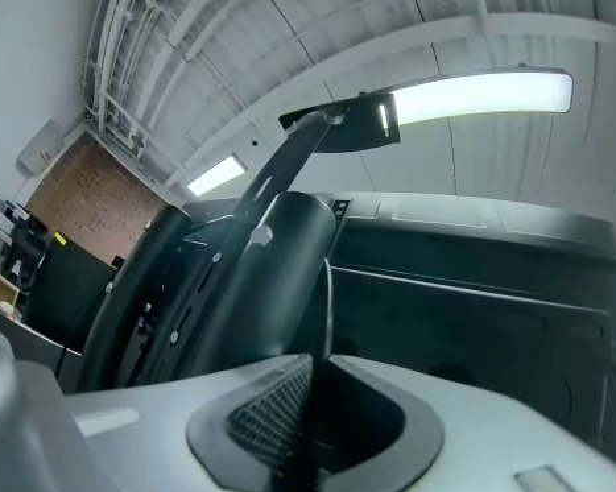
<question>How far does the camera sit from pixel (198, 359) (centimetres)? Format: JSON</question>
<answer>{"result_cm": 10.6}</answer>
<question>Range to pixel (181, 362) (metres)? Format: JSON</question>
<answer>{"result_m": 0.142}</answer>
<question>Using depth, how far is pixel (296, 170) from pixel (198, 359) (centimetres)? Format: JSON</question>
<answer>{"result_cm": 21.6}</answer>
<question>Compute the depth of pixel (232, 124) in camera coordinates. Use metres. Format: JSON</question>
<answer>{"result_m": 1.562}</answer>
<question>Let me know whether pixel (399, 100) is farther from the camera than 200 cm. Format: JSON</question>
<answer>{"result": false}</answer>
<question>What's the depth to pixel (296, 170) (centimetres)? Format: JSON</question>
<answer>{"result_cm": 23.8}</answer>
